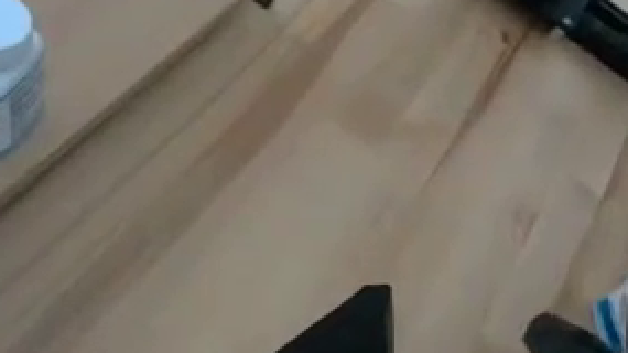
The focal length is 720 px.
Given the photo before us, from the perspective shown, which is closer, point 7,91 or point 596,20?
point 7,91

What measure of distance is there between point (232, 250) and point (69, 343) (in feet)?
0.357

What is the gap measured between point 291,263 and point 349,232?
0.164ft

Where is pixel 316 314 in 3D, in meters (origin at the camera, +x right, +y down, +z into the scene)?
(0.003, 0.090, 0.473)

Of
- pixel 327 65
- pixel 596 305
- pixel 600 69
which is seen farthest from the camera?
pixel 600 69

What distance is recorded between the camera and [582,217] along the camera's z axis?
0.587 metres

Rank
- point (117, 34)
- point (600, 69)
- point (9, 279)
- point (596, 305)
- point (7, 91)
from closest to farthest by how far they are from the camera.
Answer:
point (7, 91)
point (9, 279)
point (117, 34)
point (596, 305)
point (600, 69)

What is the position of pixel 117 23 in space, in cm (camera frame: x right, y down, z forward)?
(-12.2, -9.8, 49.2)

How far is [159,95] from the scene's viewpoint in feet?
1.731

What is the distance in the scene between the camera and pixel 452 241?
534 millimetres

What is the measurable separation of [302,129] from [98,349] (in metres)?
0.212

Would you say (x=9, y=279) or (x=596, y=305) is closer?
(x=9, y=279)

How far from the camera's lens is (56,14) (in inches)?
18.95

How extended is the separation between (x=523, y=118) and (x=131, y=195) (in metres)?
0.343

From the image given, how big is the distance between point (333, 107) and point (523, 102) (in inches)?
7.48

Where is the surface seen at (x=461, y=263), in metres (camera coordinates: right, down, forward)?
(0.111, 0.065, 0.525)

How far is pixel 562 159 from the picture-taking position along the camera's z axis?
617mm

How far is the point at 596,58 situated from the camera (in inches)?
28.00

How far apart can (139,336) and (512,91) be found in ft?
1.276

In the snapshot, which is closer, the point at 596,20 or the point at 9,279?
the point at 9,279

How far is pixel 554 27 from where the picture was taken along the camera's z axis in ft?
2.328

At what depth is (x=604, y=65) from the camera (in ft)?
2.326

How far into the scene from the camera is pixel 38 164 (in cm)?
42.9
